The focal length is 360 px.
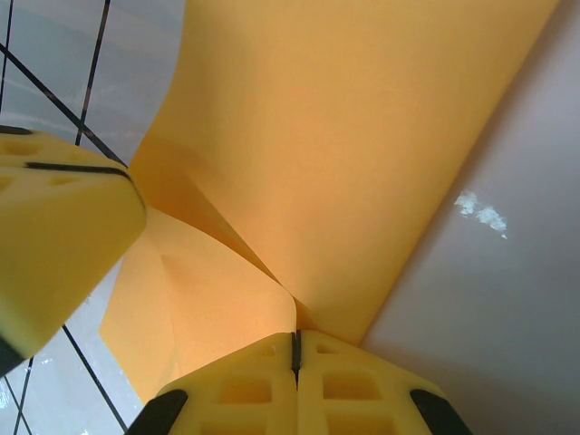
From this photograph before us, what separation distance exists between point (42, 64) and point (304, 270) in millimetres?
179

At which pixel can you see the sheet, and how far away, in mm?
[362,136], 82 mm

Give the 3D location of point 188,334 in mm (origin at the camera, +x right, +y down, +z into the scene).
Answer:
(-35, 39, 124)

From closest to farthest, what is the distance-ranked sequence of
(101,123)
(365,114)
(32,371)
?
(365,114), (101,123), (32,371)

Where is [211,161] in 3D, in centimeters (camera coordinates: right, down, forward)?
(-2.4, -1.8, 11.1)

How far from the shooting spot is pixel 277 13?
9.3 cm

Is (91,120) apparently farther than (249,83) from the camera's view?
Yes

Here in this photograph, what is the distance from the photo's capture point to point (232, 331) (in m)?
0.111

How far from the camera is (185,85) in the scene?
0.380ft

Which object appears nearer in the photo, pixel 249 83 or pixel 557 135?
pixel 557 135

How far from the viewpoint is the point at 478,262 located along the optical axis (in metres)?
0.070

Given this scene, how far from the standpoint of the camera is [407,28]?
2.92 inches

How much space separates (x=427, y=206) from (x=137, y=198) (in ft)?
0.224

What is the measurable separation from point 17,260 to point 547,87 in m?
0.101

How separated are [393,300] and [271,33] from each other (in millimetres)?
75

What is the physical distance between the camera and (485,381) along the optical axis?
7.0cm

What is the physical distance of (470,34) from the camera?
67 millimetres

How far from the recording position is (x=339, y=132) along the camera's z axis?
85 millimetres
